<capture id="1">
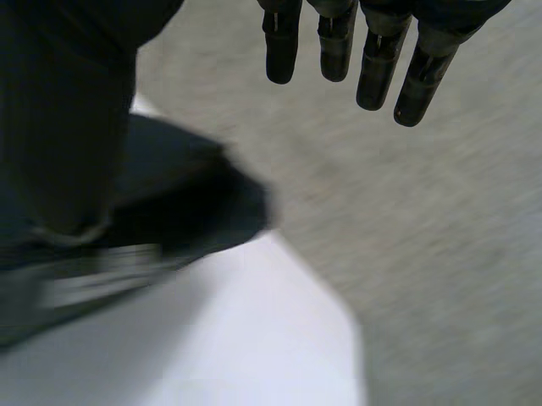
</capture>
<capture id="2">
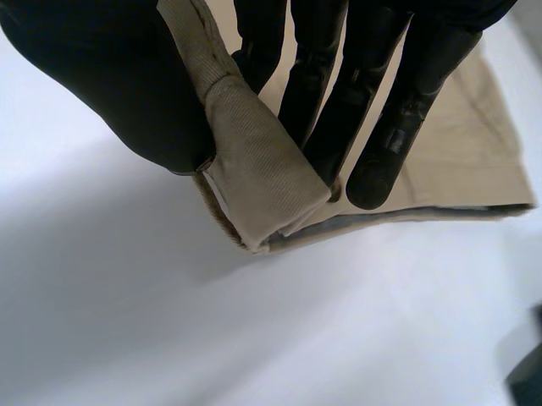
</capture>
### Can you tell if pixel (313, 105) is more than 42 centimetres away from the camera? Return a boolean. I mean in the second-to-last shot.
True

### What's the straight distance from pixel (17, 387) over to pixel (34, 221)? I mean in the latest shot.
From pixel (17, 387) to pixel (34, 221) it is 7.1 centimetres.

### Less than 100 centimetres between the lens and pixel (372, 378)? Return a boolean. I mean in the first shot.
True

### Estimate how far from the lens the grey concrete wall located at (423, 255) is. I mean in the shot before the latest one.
Looking through the camera, the grey concrete wall located at (423, 255) is about 59.9 centimetres away.

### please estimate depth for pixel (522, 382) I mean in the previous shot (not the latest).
The range from the camera to pixel (522, 382) is 62.0 centimetres.

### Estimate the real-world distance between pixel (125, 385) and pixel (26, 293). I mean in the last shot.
The distance separating pixel (125, 385) and pixel (26, 293) is roughly 6.1 centimetres.

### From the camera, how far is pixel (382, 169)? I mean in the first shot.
The z-distance from the camera to pixel (382, 169) is 57.6 centimetres.

